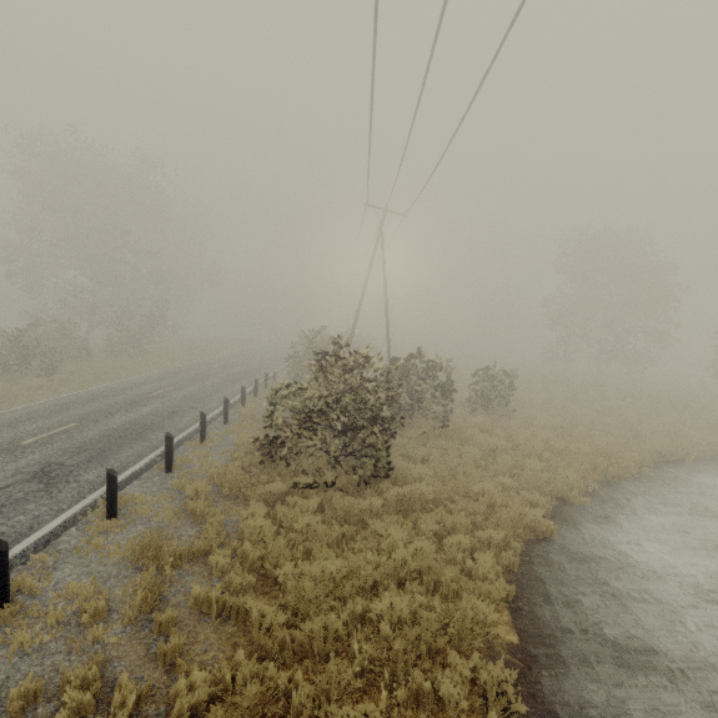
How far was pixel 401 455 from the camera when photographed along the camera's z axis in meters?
12.9

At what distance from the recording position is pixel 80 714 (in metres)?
4.26

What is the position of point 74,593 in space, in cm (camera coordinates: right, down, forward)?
(-420, 347, 603)

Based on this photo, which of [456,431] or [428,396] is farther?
[428,396]

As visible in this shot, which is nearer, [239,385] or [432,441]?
[432,441]

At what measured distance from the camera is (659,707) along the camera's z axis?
16.4 feet

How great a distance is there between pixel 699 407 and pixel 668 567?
20411 millimetres

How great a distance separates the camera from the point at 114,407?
52.4 ft

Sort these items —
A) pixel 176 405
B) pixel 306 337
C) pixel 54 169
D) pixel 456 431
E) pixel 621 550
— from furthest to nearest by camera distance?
pixel 54 169
pixel 306 337
pixel 176 405
pixel 456 431
pixel 621 550

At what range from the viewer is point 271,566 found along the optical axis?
671cm

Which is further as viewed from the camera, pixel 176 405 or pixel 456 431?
pixel 176 405

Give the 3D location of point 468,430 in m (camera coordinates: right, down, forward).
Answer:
(4.36, 2.83, 15.80)

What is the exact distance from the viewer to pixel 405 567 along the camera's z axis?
6.94m

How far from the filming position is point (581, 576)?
754cm

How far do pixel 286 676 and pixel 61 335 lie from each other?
30.9 m

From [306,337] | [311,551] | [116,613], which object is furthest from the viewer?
[306,337]

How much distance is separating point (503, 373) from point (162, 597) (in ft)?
55.7

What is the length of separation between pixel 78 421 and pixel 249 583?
1082cm

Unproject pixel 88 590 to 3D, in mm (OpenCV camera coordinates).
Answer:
(-3943, 3369, 5941)

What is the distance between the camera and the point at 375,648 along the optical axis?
5035 mm

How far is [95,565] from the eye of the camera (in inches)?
265

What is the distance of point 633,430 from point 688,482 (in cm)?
413

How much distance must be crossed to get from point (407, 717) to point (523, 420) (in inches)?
632
